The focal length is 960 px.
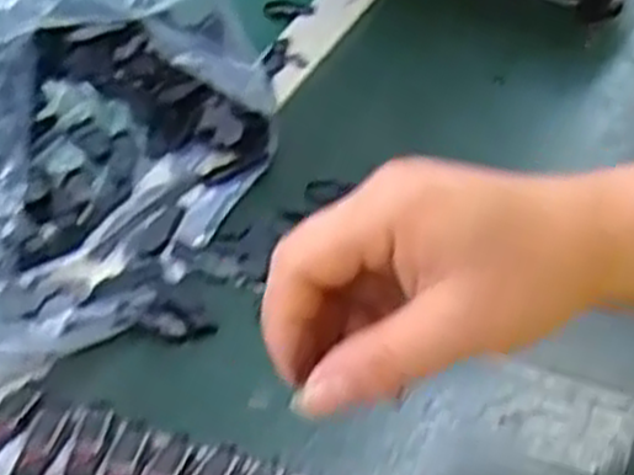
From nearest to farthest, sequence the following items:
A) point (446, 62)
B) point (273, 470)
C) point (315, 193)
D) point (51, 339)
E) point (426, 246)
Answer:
point (426, 246)
point (273, 470)
point (51, 339)
point (315, 193)
point (446, 62)

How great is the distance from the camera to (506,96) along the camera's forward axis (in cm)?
55.0

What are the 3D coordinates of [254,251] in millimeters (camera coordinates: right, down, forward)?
(-31, 7, 491)

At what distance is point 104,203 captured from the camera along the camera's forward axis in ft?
1.798

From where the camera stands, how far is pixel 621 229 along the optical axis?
11.65 inches

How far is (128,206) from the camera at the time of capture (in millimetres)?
528

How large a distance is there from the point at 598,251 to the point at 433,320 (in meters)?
0.058

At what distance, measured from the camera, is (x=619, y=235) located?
0.296 m

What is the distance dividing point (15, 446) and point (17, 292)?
13.0cm

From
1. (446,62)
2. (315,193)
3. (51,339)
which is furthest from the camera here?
(446,62)

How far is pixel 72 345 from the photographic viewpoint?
0.449 metres

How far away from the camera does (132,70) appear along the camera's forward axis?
0.634 metres

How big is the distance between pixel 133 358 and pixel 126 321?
1.8cm

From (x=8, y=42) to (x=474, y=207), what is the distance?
11.07 inches

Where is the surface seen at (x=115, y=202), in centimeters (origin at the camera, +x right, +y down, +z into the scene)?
(-11.0, -2.0, 54.9)

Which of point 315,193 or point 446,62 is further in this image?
point 446,62

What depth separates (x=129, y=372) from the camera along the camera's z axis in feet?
1.509

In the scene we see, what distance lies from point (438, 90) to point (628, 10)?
5.79 inches

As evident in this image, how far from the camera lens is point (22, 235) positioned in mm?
515

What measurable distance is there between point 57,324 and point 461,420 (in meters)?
0.187

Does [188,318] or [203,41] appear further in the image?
[203,41]

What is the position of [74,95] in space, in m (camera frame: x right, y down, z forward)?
(-0.152, -0.090, 0.629)
